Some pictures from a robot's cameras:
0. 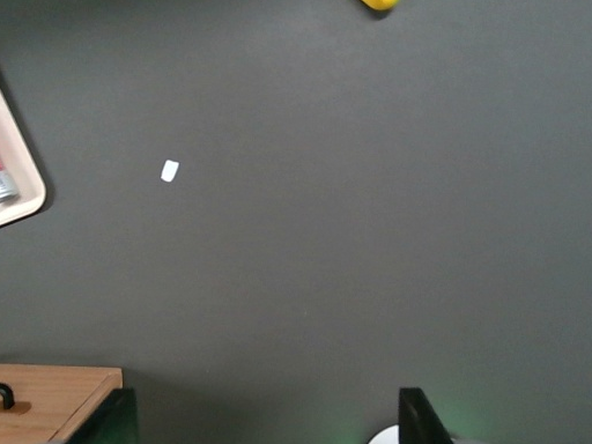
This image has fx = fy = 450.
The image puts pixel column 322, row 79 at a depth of 64 centimeters.
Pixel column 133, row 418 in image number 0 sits 14 centimeters from the camera.
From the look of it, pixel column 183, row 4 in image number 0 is 62 centimeters from the camera.
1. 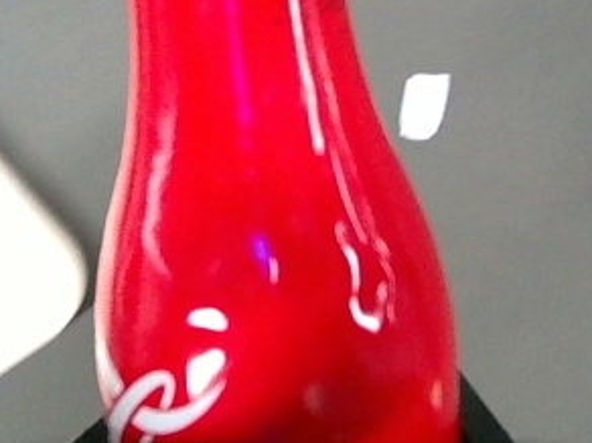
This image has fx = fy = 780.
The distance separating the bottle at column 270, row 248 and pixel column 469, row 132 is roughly 28 centimeters.
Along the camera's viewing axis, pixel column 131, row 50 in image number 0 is 63 centimeters out.
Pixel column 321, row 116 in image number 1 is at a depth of 9 centimeters.
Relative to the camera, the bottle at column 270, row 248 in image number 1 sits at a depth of 9 centimeters.
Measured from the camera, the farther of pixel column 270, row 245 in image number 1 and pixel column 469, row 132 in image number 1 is pixel column 469, row 132 in image number 1.
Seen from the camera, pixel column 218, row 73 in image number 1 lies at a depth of 9 centimeters.
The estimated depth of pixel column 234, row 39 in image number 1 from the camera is 9 centimeters.
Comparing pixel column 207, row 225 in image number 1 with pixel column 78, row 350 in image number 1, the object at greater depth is pixel column 78, row 350 in image number 1.
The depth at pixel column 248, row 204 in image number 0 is 66 centimeters.
